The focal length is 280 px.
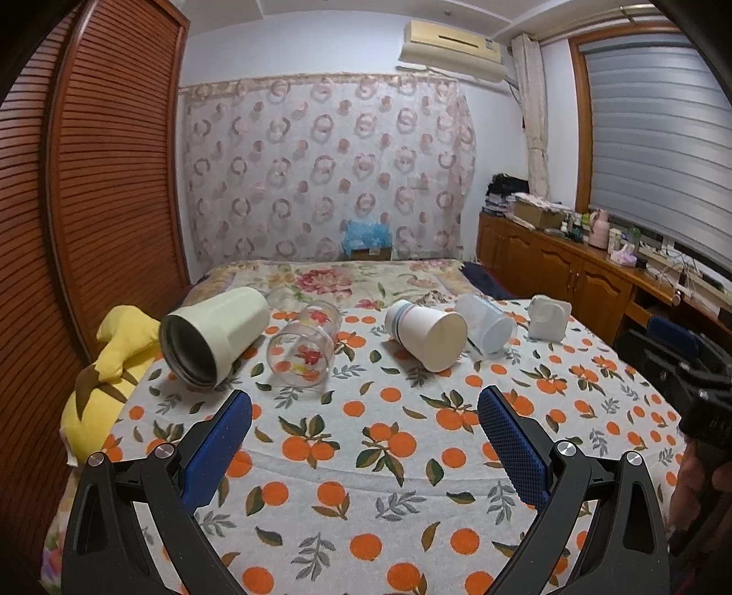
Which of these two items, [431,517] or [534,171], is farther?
[534,171]

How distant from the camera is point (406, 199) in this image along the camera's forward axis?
81.88 inches

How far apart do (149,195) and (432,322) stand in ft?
3.785

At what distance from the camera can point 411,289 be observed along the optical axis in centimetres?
122.7

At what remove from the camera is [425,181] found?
6.624ft

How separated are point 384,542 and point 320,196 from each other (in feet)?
7.039

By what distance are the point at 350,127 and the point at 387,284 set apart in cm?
137.6

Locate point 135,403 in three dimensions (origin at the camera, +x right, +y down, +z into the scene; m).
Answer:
(-0.260, 0.105, 0.226)

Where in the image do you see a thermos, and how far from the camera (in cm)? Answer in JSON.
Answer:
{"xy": [598, 228], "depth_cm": 122.1}

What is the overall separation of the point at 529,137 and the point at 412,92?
99.4 centimetres

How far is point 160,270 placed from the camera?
93.2cm

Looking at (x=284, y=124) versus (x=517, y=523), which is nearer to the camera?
(x=517, y=523)

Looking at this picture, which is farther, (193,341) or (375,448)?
(193,341)

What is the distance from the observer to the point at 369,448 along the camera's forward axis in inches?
8.54

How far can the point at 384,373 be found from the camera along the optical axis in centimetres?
30.8

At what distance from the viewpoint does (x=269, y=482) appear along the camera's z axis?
0.591 feet

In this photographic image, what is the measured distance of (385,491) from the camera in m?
0.179

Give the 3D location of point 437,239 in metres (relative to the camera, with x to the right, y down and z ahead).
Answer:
(0.592, -0.592, 2.220)
